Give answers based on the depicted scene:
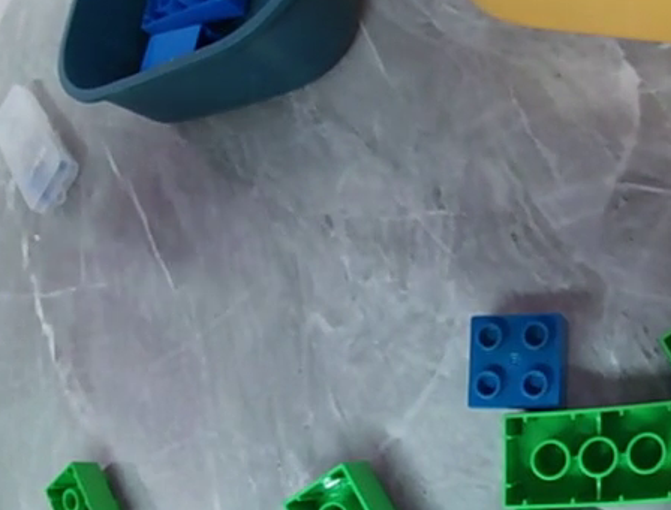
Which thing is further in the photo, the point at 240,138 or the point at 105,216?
the point at 105,216

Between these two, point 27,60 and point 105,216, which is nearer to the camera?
point 105,216

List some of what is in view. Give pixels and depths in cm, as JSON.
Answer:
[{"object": "blue square", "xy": [515, 359], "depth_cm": 20.0}]

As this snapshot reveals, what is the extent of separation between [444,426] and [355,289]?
2.66 inches

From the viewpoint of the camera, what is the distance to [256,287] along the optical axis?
11.23 inches

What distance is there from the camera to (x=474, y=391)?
0.203 metres

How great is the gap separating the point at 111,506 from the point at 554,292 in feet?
0.763

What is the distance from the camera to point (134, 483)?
29.6cm

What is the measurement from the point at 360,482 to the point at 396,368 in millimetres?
48

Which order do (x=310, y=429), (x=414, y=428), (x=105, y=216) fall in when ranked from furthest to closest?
(x=105, y=216), (x=310, y=429), (x=414, y=428)

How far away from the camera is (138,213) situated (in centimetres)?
33.7

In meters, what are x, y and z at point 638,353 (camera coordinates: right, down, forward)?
(0.105, 0.034, 0.199)

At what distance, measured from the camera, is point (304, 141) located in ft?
0.953

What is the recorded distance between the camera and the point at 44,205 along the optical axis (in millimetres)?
372

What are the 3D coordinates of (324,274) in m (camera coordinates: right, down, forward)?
(-0.005, 0.008, 0.269)

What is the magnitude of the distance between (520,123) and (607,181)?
4.3cm

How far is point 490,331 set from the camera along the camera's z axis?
20.8 centimetres

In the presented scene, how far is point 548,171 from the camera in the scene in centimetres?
23.1
